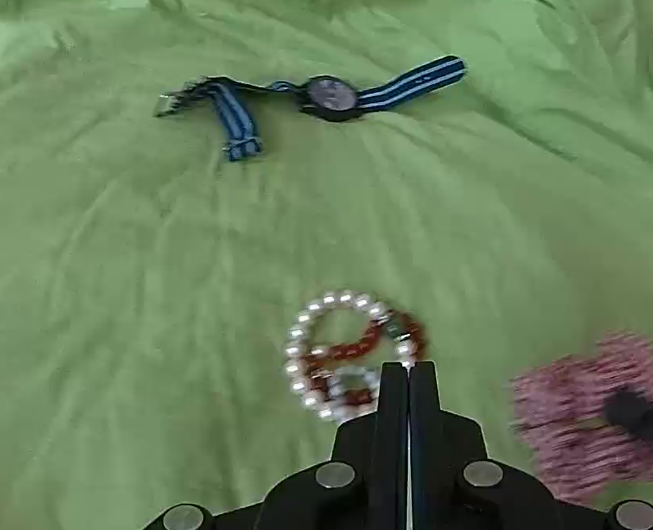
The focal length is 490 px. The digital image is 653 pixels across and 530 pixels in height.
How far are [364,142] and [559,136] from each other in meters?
0.17

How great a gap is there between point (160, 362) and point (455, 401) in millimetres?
147

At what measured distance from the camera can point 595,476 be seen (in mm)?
183

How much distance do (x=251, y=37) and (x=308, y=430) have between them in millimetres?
276

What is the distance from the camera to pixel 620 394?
7.46 inches

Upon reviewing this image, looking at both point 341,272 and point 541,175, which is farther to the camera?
point 541,175

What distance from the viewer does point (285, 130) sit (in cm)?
30.8

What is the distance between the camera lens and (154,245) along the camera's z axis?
9.38 inches

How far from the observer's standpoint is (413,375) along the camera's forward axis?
0.11m

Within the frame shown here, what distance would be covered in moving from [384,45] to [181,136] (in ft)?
0.63

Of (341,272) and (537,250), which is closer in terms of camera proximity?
(341,272)

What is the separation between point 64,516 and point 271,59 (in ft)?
1.03

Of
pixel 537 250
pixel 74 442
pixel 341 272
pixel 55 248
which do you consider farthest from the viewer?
pixel 537 250

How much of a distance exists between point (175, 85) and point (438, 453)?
0.942 ft

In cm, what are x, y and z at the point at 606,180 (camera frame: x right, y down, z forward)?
(23.0, -7.0, 35.2)

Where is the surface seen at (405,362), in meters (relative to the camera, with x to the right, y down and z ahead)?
(0.040, 0.050, 0.245)

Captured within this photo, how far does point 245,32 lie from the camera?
1.096 feet

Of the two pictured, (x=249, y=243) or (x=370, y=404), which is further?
(x=249, y=243)

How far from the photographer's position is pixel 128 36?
299 millimetres

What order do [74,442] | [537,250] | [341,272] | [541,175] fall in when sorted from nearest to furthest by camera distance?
[74,442], [341,272], [537,250], [541,175]

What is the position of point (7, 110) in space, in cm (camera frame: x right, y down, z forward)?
(-20.7, -9.3, 25.1)

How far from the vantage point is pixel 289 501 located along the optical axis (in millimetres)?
75

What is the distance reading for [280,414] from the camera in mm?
215
